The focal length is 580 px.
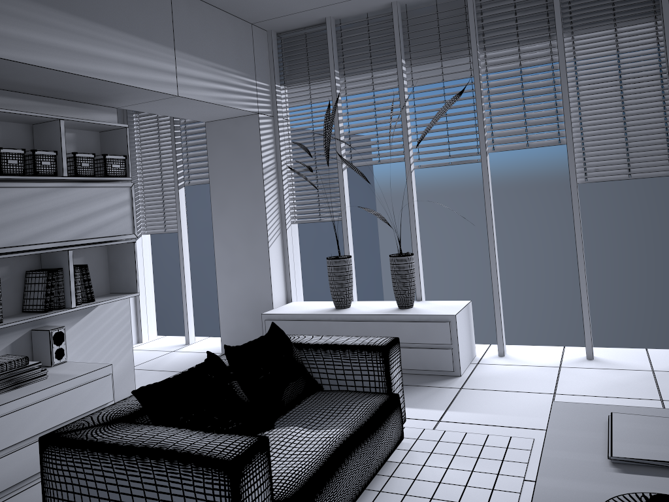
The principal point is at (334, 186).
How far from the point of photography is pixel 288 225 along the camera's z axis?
18.1ft

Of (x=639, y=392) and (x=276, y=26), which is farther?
(x=276, y=26)

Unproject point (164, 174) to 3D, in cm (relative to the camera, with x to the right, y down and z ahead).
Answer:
(-185, -13, 628)

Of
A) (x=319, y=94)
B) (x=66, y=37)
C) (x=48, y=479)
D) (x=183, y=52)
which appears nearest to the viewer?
(x=48, y=479)

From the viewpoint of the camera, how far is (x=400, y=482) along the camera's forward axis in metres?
2.70

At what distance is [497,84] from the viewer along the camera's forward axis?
15.7 feet

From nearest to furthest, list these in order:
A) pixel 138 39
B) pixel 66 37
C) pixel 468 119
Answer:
pixel 66 37 < pixel 138 39 < pixel 468 119

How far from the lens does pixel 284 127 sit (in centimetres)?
560

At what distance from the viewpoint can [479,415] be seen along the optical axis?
11.3 ft

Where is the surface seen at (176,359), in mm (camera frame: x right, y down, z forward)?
(-1486, 1621, 5423)

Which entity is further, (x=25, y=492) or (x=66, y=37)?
(x=66, y=37)

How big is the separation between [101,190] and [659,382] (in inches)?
155

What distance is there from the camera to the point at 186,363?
5.25 metres

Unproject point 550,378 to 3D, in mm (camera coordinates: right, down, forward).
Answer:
(1507, 1334, 4020)

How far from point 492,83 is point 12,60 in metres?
3.51

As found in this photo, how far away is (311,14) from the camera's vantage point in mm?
5202

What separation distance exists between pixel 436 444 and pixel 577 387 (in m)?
1.26

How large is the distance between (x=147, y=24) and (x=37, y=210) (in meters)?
1.48

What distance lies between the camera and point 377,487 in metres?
2.66

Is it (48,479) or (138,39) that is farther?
(138,39)

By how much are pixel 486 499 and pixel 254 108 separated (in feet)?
12.2

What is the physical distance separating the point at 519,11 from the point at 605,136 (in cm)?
131

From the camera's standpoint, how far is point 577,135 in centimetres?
453
